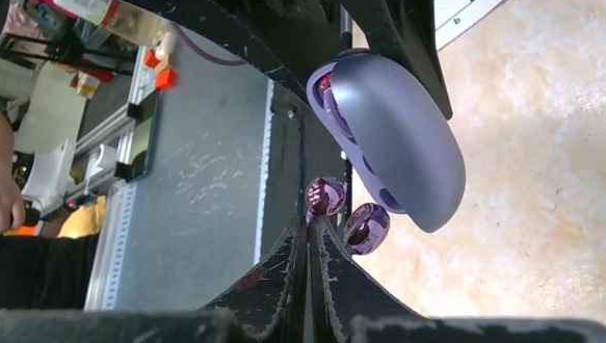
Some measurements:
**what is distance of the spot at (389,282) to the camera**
The camera is 14.3 inches from the spot at (389,282).

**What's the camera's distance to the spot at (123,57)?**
135.3 inches.

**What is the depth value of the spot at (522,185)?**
Approximately 12.0 inches.

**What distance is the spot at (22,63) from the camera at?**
The camera is 168.0 inches from the spot at (22,63).

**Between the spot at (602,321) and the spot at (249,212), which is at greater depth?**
The farther one is the spot at (249,212).

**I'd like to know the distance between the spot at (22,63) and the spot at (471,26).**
approx 191.3 inches

